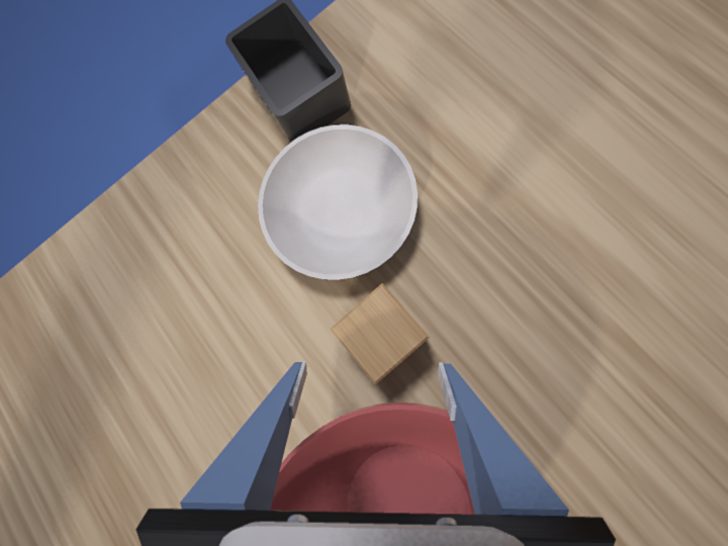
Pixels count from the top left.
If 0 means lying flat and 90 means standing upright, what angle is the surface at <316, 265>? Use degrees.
47

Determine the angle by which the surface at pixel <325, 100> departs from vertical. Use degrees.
0

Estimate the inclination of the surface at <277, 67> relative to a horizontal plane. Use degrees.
0

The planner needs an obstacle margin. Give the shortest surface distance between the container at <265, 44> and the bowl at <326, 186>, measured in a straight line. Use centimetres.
0.9

